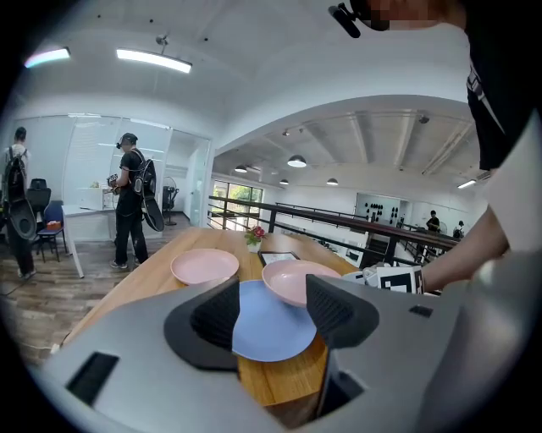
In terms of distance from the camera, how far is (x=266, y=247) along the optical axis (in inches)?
29.02

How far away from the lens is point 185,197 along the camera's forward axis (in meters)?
4.129

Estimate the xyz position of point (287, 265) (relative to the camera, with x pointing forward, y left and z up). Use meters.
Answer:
(0.406, -0.053, -0.165)

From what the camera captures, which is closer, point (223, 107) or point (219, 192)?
point (223, 107)

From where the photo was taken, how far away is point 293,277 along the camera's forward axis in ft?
1.228

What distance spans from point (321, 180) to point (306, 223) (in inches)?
87.36

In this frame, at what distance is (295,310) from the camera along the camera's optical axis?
296mm

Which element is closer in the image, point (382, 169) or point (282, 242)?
point (282, 242)

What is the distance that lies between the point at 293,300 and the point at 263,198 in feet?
21.657

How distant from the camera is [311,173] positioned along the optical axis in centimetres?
608.4

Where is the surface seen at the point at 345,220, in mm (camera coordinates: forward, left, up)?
(972, -616, -32)

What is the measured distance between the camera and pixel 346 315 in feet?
0.154

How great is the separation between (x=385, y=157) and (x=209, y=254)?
611.4 cm

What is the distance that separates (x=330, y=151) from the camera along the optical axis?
4.343 m

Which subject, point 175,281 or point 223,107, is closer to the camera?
point 175,281

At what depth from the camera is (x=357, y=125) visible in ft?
8.570

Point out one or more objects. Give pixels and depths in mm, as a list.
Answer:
- blue plate (271, 322): 254 mm

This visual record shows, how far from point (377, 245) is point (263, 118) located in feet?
18.614
